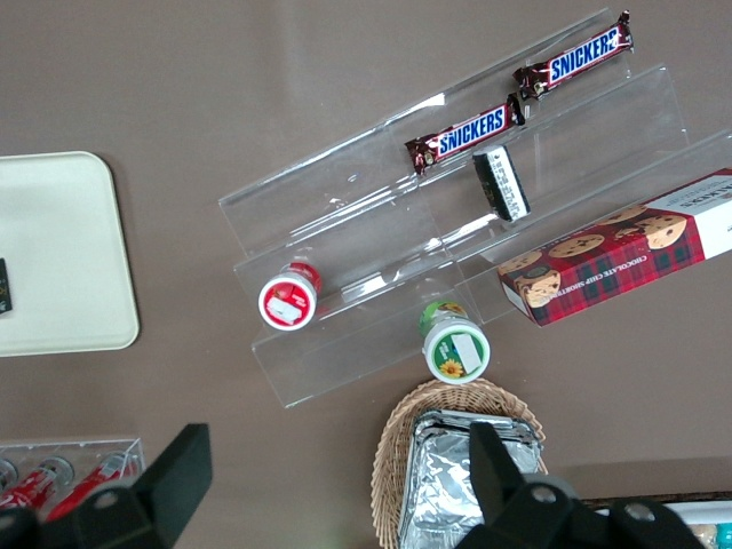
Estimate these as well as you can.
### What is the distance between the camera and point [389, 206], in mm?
559

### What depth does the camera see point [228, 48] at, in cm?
52.9

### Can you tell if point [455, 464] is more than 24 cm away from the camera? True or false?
true

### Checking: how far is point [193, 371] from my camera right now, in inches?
24.3

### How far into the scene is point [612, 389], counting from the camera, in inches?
24.4

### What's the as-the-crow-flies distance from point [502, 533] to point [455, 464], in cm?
50.8

